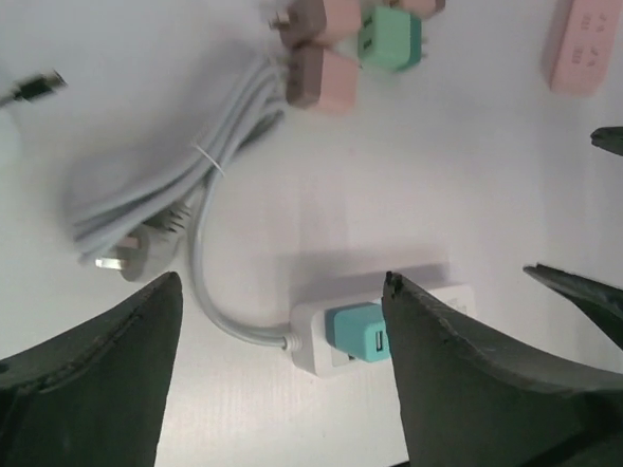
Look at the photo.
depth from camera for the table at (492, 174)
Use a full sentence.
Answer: From where the picture was taken, the table at (492, 174) is about 44.6 cm away.
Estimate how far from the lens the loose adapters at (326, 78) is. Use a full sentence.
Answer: The picture puts the loose adapters at (326, 78) at a depth of 32.3 cm.
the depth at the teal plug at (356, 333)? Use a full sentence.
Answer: The distance between the lens and the teal plug at (356, 333) is 28.2 cm.
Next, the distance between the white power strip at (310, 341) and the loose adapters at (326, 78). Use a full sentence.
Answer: The distance separating the white power strip at (310, 341) and the loose adapters at (326, 78) is roughly 18.6 cm.
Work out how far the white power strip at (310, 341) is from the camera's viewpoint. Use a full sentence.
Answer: From where the picture was taken, the white power strip at (310, 341) is about 31.6 cm away.
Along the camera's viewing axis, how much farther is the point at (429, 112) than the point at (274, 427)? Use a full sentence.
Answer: In this image, the point at (429, 112) is behind the point at (274, 427) by roughly 8.1 cm.
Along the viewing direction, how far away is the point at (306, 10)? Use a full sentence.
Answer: The depth of the point at (306, 10) is 30.7 cm.
